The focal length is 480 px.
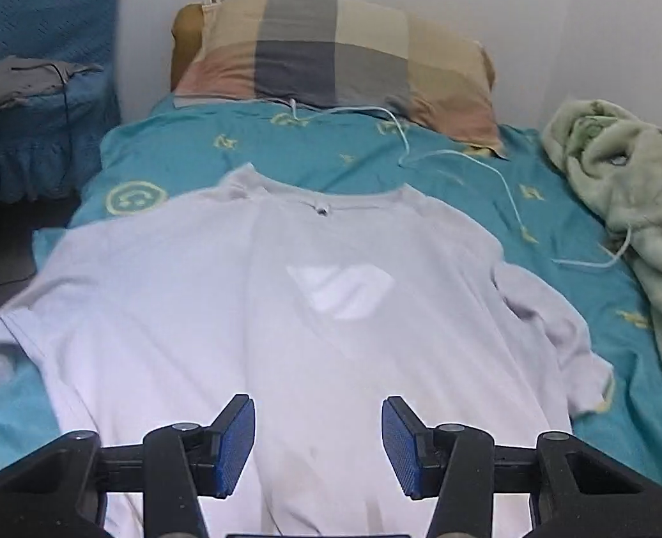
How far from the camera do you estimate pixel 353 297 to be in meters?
0.410

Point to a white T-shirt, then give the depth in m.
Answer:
[264, 295], 0.373 m

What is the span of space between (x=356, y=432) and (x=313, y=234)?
266 mm

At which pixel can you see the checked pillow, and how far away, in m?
[340,52], 0.975 m

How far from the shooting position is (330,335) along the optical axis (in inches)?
14.34

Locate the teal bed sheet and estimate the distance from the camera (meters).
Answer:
[366, 154], 0.726 meters

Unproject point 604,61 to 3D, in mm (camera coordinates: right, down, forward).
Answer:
(771, -594, 1093)

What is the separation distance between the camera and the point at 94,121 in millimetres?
877

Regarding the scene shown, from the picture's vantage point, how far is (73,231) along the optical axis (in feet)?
1.407

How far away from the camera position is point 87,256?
39.1 cm

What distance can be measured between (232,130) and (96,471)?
0.729 meters

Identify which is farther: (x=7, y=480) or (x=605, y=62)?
(x=605, y=62)

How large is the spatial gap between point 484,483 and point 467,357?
285 millimetres

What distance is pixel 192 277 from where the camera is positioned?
15.04 inches

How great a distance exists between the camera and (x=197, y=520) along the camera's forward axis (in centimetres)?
6.4

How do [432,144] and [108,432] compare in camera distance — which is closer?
[108,432]

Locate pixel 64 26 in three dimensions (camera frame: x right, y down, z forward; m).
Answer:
(-0.697, -0.655, 1.001)

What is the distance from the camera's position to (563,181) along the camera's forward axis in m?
0.870

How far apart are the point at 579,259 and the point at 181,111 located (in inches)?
27.40

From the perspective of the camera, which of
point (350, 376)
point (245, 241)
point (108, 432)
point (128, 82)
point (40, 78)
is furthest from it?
point (128, 82)
